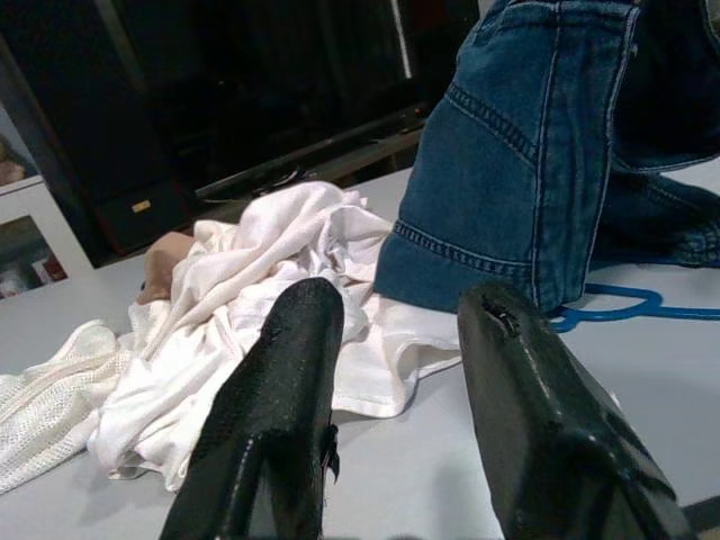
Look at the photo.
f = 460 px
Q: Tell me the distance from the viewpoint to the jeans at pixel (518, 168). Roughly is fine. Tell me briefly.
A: 24 centimeters from the camera.
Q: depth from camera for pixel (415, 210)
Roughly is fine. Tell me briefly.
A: Roughly 30 centimeters from the viewpoint.
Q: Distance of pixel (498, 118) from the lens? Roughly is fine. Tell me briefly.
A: Somewhere near 24 centimeters.
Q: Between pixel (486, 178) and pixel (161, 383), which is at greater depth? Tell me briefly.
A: Pixel (161, 383) is the farther one.
